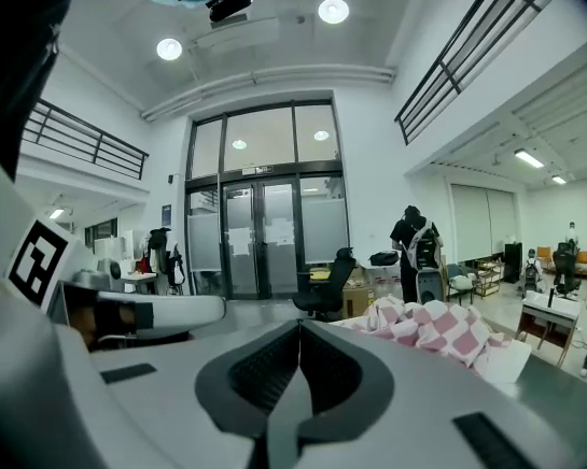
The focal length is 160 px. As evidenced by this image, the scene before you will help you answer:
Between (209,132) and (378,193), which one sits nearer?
(378,193)

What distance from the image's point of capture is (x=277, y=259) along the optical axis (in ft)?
10.794

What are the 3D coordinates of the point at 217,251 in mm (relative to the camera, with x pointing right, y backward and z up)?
(-1669, -3384, -356)

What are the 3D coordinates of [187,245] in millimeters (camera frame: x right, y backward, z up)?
(-2433, -3415, -246)

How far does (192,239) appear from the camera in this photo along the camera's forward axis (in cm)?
344.8

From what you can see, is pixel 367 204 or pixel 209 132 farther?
pixel 209 132

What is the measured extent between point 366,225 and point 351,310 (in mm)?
1562

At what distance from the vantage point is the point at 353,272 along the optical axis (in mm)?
2531

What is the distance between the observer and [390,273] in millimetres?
2383

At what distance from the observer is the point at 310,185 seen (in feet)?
10.817

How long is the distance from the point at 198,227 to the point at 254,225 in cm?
136.0

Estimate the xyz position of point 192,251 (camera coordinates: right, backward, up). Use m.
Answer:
(-2.337, -3.441, -0.371)

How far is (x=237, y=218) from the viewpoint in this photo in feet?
11.022

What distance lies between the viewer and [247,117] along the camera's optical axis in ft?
11.360

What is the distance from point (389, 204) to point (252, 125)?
3513 millimetres

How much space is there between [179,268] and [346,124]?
4.422 metres

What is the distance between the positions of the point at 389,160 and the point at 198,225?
4.297m

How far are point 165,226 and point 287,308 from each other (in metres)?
3.134

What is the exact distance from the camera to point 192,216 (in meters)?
3.466

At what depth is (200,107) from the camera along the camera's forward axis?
3.177 meters
